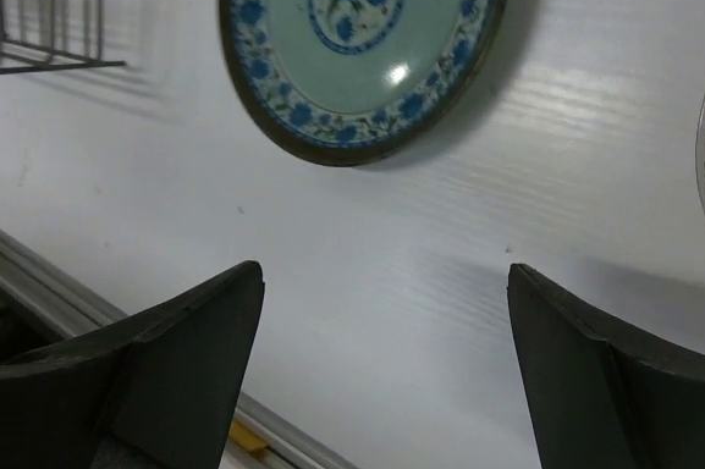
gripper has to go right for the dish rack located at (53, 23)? No.
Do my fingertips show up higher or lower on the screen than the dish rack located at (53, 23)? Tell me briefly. In the camera image, the fingertips appear lower than the dish rack located at (53, 23).
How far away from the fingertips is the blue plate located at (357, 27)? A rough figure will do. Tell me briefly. The fingertips are 117 mm from the blue plate.
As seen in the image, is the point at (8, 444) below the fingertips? Yes.
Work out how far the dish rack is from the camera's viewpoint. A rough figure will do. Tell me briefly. The camera is 355 mm from the dish rack.
